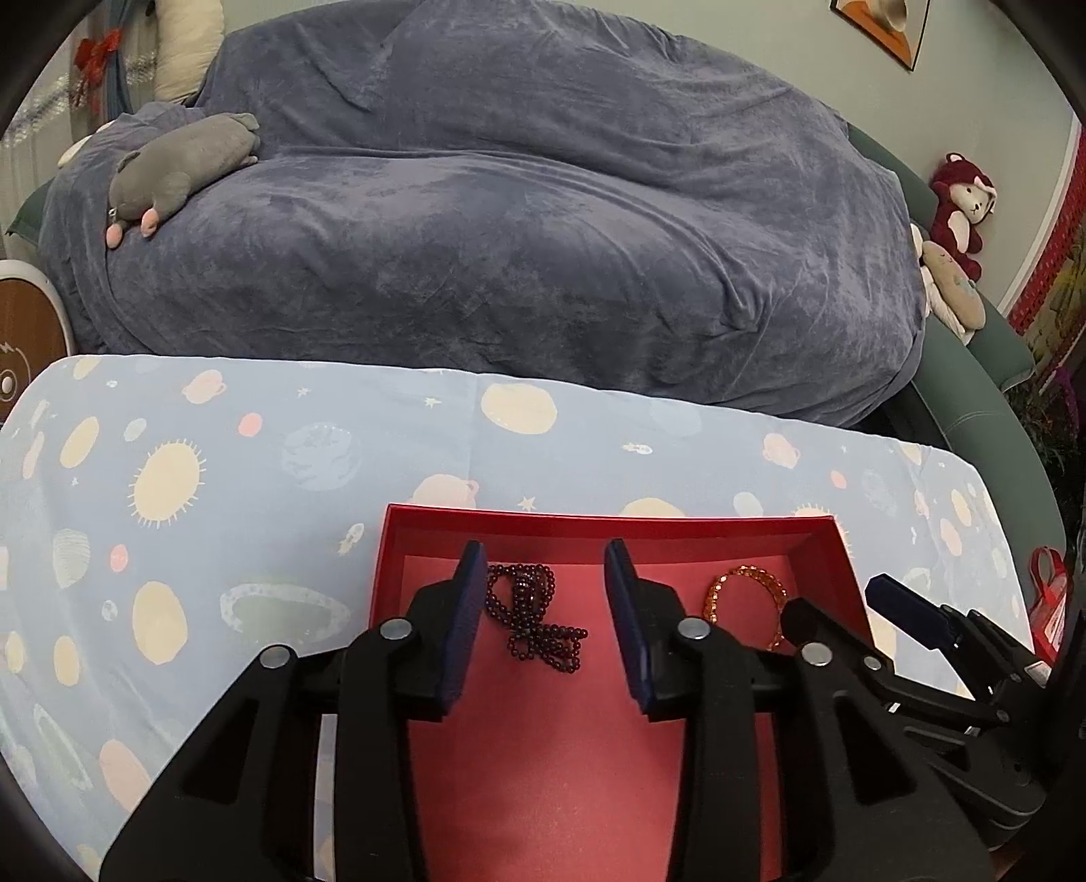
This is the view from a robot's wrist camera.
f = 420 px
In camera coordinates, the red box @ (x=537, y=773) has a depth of 14.0 centimeters.
